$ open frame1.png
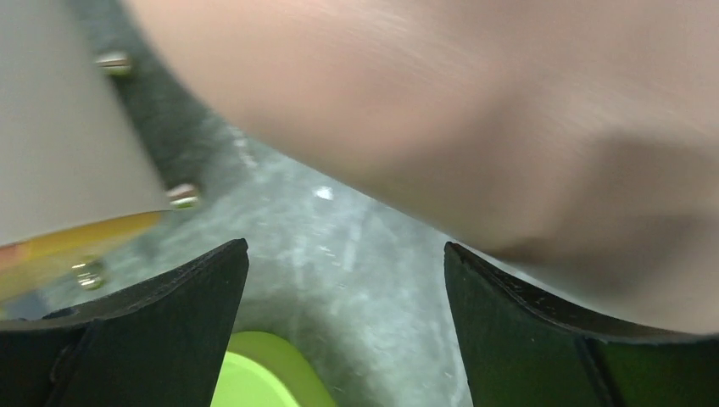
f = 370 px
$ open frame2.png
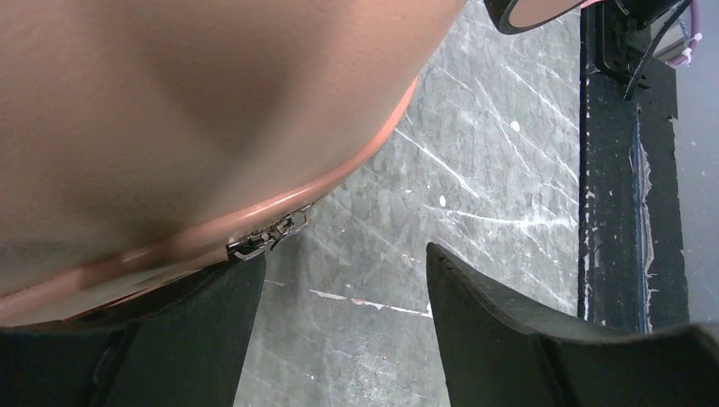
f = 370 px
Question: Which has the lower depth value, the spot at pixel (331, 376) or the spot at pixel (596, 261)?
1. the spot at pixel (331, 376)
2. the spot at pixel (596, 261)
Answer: 1

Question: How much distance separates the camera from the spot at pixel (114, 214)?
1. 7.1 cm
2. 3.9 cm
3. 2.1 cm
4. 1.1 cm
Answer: 1

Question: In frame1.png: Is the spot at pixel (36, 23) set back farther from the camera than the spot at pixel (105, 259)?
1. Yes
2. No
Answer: 2

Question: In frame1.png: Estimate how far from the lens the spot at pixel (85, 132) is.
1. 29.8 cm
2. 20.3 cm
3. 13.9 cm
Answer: 2

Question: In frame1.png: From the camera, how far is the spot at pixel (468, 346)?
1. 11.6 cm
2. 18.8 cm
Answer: 1

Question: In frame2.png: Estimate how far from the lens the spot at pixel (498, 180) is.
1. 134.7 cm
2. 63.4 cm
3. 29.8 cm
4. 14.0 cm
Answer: 3

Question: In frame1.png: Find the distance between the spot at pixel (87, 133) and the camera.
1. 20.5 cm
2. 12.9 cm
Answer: 1

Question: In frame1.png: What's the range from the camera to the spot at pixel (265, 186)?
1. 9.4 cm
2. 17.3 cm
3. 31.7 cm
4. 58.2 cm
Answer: 3

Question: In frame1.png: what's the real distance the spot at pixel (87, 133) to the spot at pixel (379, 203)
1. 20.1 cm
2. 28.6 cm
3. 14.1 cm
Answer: 1

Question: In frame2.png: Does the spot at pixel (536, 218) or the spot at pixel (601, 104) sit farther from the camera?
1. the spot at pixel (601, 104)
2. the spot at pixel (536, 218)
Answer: 1

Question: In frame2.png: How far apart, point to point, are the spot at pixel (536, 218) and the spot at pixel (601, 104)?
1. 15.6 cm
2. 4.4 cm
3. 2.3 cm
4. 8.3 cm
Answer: 1

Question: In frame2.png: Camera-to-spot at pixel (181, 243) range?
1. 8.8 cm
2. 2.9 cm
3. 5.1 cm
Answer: 1

